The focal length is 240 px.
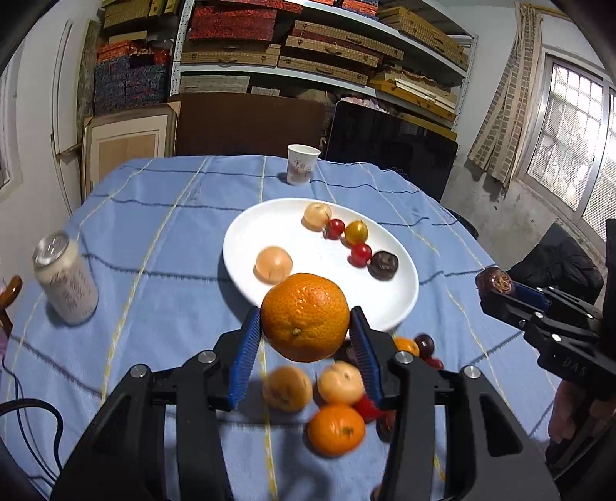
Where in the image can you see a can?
(66,277)

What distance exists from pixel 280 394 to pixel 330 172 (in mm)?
578

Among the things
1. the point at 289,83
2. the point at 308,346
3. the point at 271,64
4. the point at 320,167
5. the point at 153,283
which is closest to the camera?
the point at 308,346

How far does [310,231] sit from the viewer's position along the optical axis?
0.370 metres

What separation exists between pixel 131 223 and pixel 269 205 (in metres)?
0.233

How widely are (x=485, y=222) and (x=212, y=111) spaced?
1.851 m

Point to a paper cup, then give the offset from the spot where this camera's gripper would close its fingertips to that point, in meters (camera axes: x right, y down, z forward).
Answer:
(303, 163), offset (-0.002, -0.227, 0.348)

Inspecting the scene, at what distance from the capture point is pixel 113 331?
0.588ft

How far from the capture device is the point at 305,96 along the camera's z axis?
1.178m

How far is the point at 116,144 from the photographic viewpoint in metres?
0.894

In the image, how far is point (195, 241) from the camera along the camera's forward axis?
312mm

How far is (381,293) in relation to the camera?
11.59 inches

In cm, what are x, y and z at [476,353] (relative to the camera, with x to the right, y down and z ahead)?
(24.1, 13.8, 24.4)

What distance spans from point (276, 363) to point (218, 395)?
0.157m

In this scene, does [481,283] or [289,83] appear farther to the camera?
[289,83]

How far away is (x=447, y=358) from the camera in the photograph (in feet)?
0.765

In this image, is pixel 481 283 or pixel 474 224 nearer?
pixel 481 283

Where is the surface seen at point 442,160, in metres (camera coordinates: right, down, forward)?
(1.014, -0.682, 1.423)

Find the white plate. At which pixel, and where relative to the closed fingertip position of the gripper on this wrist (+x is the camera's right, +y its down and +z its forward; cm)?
(270, 231), offset (-5.0, -6.8, 21.1)

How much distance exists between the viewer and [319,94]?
1174 millimetres
